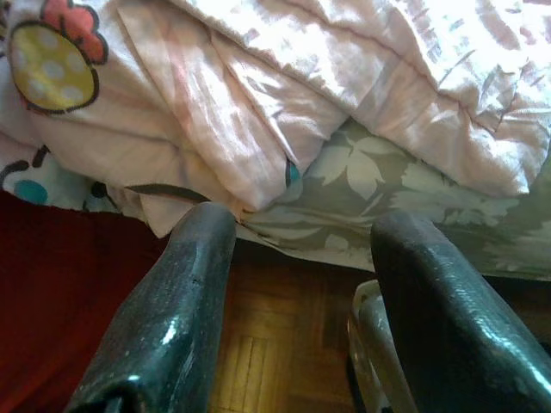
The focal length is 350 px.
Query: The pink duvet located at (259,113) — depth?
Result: 0.251 meters.
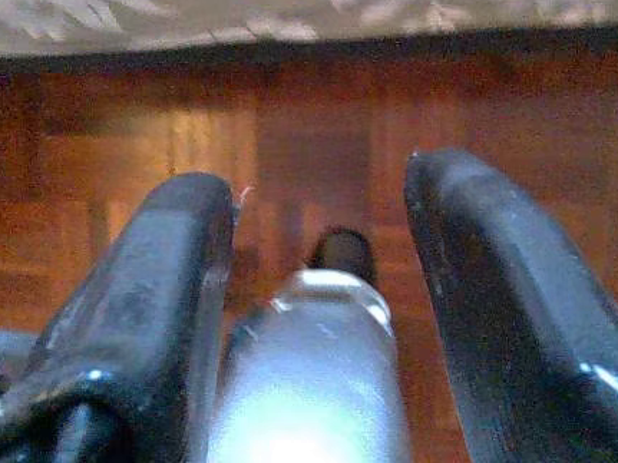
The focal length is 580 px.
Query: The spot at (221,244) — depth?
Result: 0.082 meters.
